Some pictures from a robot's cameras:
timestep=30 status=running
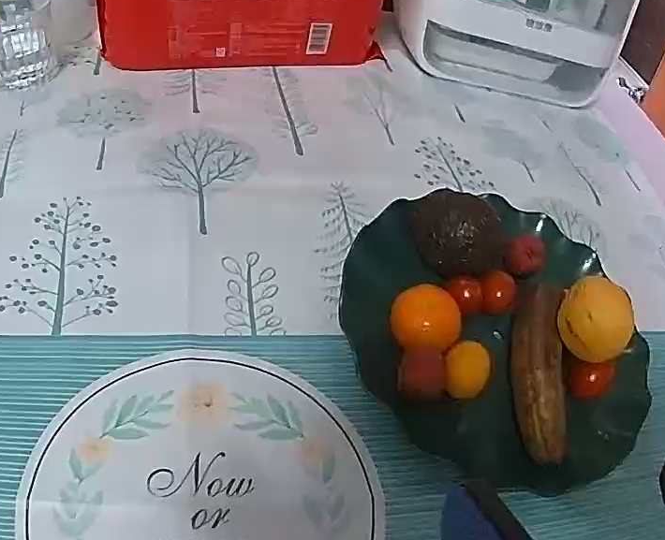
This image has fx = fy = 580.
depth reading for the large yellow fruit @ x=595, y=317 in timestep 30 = 13.3 in
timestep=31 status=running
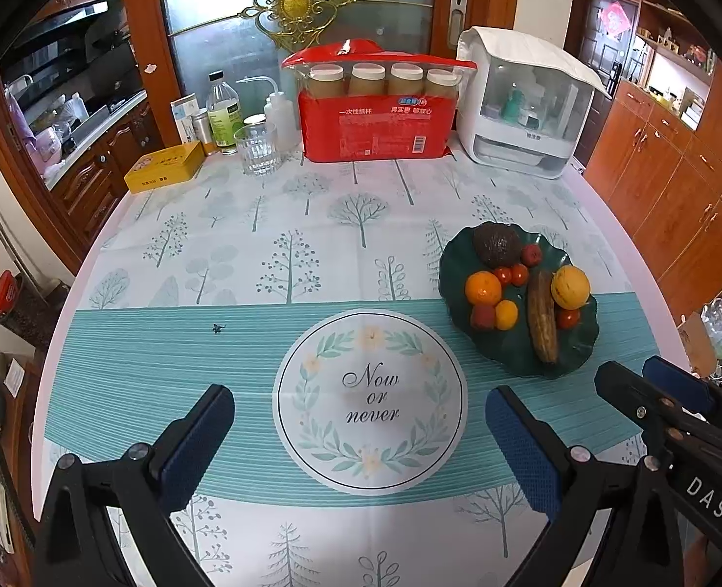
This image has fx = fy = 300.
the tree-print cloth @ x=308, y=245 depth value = 16.4 in
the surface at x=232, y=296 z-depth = 14.3 in
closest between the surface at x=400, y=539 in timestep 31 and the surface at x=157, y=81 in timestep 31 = The surface at x=400, y=539 in timestep 31
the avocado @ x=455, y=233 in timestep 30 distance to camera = 15.1 in
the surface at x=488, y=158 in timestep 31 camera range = 21.7 in
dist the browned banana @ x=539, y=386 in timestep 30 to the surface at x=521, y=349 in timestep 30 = 1.2 in
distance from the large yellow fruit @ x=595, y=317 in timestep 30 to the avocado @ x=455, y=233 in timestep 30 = 4.3 in
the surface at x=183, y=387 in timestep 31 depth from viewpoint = 11.5 in
